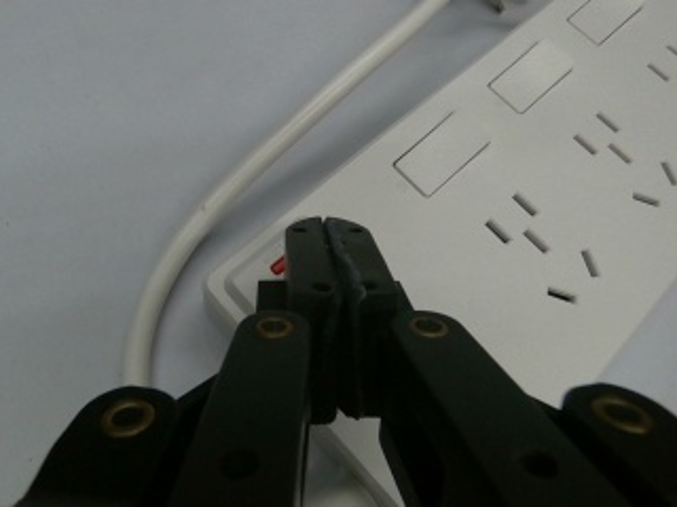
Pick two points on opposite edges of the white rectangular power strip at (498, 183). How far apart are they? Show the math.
True span ≈ 8.6 cm
Opposite edges: (429, 97), (623, 339)
Apparent span = sqrt((623 - 429)^2 + (339 - 97)^2) = 310 px
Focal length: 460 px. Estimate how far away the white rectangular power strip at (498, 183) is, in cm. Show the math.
Distance from the camera = focal length * true span / apparent span = 460 * 8.6 / 310 = 12.8 cm
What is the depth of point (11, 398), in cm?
12.4
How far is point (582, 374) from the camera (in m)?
0.116
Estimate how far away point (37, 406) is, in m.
0.124
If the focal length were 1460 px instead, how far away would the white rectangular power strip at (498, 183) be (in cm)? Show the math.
Distance from the camera = focal length * true span / apparent span = 1460 * 8.6 / 310 = 40.5 cm
